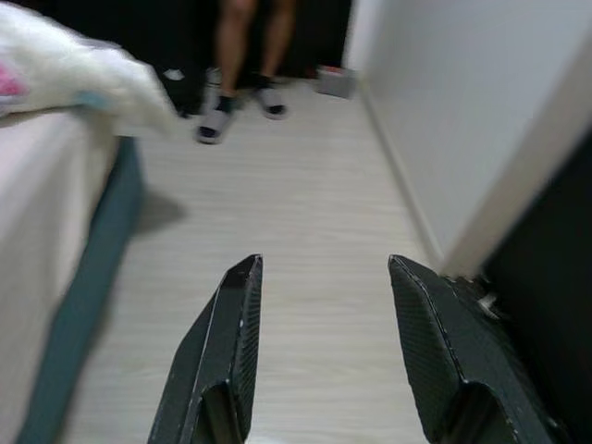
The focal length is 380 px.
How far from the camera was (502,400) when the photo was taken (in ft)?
0.209

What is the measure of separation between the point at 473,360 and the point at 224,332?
0.048 metres

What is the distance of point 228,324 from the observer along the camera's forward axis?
0.080 meters

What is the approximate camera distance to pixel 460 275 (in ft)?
3.768

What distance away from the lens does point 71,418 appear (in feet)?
2.597

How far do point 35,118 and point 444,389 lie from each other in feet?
2.732

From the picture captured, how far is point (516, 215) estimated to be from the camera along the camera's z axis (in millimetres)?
959

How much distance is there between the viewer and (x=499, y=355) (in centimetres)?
7.1

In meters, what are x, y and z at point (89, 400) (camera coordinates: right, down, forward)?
(-0.455, 0.399, 0.818)

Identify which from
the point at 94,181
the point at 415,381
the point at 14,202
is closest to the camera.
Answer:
the point at 415,381

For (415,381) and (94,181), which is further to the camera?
(94,181)

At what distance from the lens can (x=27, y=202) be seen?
0.608 meters

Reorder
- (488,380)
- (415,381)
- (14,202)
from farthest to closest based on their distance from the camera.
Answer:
(14,202), (415,381), (488,380)

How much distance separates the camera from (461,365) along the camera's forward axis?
69 mm

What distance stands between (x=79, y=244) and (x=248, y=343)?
2.523 feet

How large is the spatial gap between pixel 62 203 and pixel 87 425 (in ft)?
1.543

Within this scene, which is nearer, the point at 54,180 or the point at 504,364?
the point at 504,364

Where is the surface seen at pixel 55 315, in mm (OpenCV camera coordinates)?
(-465, 189, 721)

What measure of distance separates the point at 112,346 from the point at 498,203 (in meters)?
0.998

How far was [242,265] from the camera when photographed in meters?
0.103

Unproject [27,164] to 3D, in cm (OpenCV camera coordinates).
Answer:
(-45.3, -8.9, 62.7)

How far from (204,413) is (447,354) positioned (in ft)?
0.151

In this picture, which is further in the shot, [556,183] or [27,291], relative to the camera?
[556,183]
